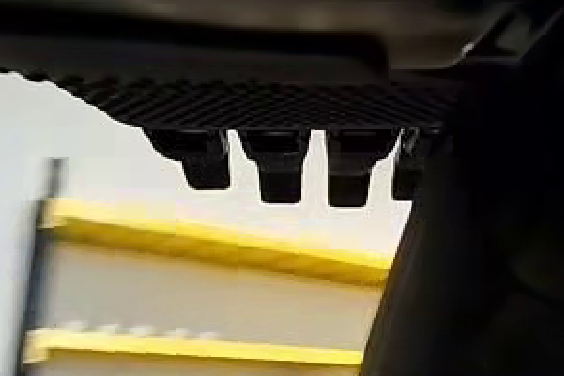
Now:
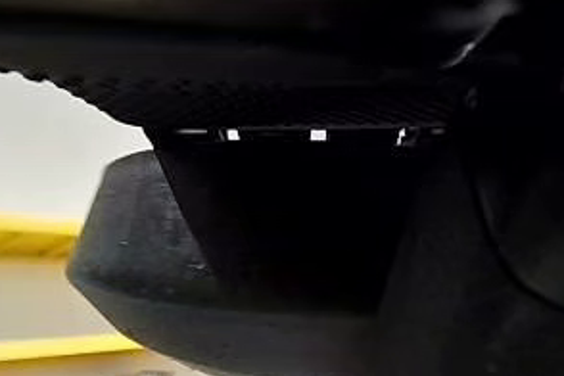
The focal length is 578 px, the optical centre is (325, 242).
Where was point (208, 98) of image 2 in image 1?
on the gripper
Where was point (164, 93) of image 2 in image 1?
on the gripper
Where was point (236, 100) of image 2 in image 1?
on the gripper
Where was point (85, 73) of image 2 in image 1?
on the gripper
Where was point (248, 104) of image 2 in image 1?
on the gripper
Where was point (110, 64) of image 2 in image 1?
on the gripper
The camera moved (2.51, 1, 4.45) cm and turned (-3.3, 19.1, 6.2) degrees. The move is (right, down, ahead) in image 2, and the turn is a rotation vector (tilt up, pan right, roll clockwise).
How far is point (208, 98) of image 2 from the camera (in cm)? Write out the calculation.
Match in image 1: it moves with the camera, so can't triangulate
Estimated depth ≈ 7.9 cm
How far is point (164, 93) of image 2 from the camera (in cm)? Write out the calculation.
Match in image 1: it moves with the camera, so can't triangulate
Estimated depth ≈ 7.6 cm
